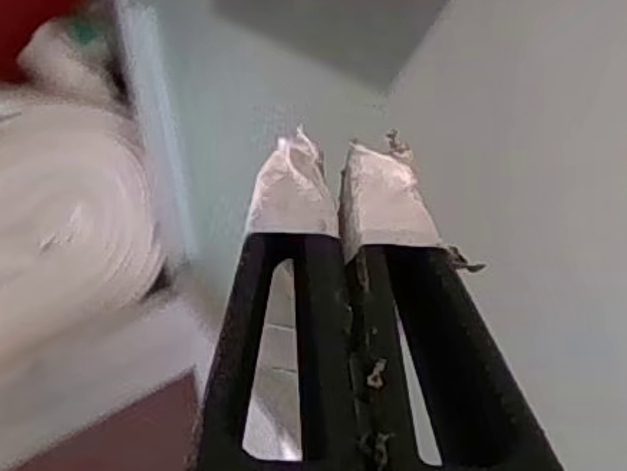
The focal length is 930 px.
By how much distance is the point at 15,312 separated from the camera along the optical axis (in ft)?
2.37

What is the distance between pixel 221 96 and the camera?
61.7cm

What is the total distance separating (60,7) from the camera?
79.5cm

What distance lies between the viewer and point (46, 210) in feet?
2.35

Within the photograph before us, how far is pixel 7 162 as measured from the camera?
27.02 inches

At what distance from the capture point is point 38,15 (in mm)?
785

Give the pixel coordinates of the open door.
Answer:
(553, 121)

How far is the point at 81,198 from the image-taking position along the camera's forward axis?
0.73m
